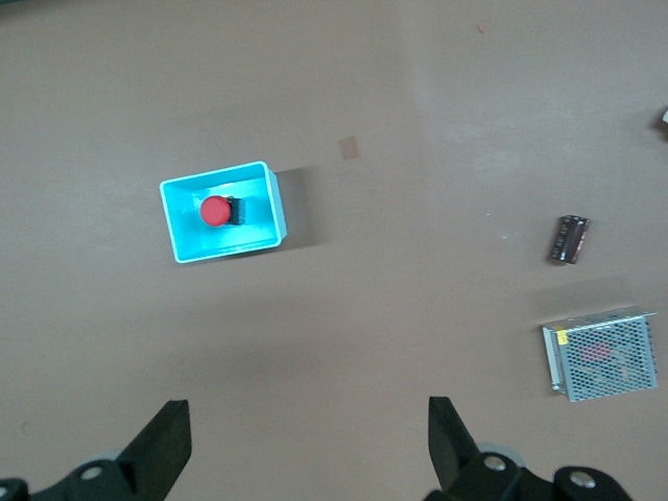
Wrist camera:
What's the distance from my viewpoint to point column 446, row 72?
0.537 metres
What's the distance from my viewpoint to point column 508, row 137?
0.538 metres
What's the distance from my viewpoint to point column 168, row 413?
0.136 metres
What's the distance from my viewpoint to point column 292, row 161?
0.569 metres
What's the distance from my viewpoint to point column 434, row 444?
0.141 metres
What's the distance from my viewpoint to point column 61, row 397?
0.643 metres
